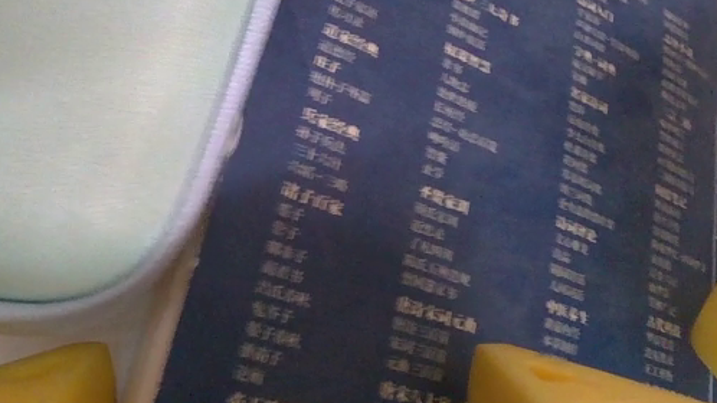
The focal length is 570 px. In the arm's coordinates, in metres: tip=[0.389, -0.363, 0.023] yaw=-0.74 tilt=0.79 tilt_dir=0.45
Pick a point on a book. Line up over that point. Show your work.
Book: pixel (483, 153)
Spot straight below the gripper: (292, 370)
Gap right in the picture ≈ 0.036 m
Gap up in the picture ≈ 0.039 m
Picture right, in the arm's axes = (cos(yaw), sin(yaw)) = (cos(-0.74), sin(-0.74)) = (0.738, -0.674)
Picture up, in the arm's axes = (-sin(yaw), cos(yaw)) = (0.674, 0.738)
Move = gap right * picture right + gap up * picture up = 0.036 * (0.738, -0.674) + 0.039 * (0.674, 0.738) = (0.053, 0.005) m
Goal = tip + move = (0.389, -0.363) + (0.053, 0.005) = (0.442, -0.358) m
Distance to move = sqrt(0.053^2 + 0.005^2) = 0.053 m
Lined up before moving (within 0.02 m)? 0.053 >= 0.02, so no
